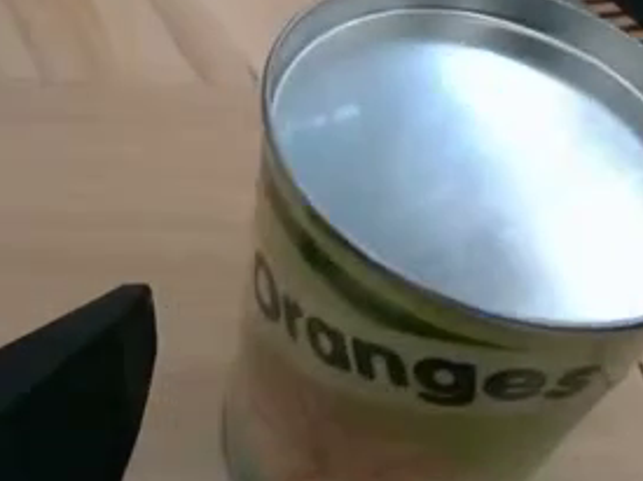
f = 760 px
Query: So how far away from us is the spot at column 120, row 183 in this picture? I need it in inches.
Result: roughly 8.3 inches
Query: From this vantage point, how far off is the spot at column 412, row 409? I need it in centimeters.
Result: roughly 10.2 centimeters
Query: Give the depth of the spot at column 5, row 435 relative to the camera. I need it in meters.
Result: roughly 0.071 meters
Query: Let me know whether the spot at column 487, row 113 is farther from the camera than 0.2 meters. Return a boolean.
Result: false
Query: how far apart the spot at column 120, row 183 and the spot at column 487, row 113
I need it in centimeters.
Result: roughly 13.3 centimeters
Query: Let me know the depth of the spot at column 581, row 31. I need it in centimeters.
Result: roughly 11.2 centimeters
